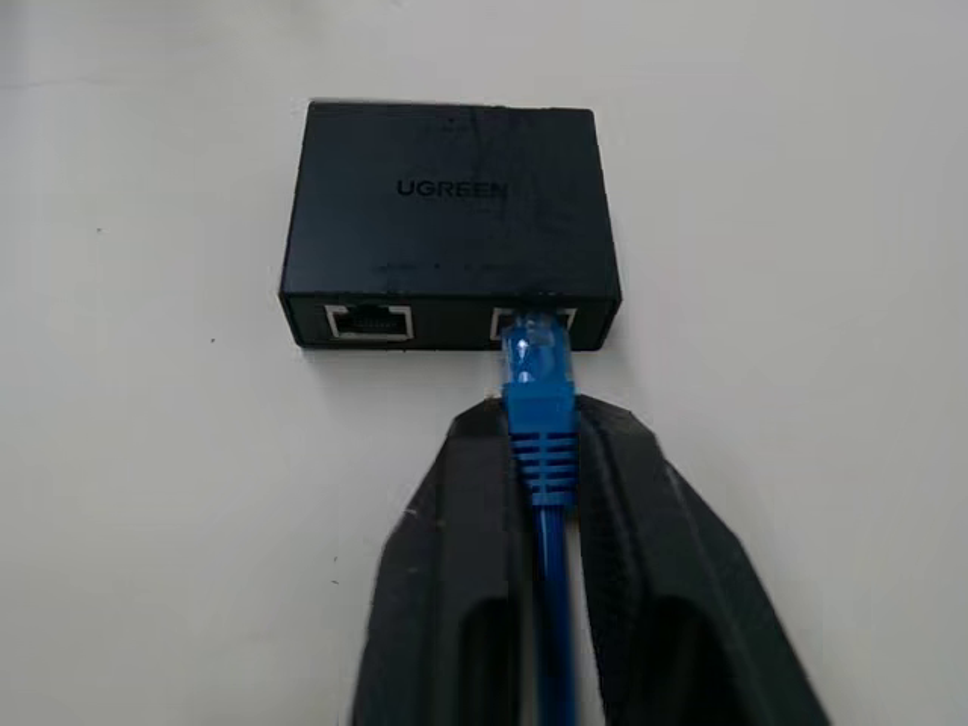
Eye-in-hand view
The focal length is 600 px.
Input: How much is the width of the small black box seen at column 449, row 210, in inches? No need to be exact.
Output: 2 inches
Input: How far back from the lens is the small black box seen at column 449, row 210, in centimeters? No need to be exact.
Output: 11 centimeters
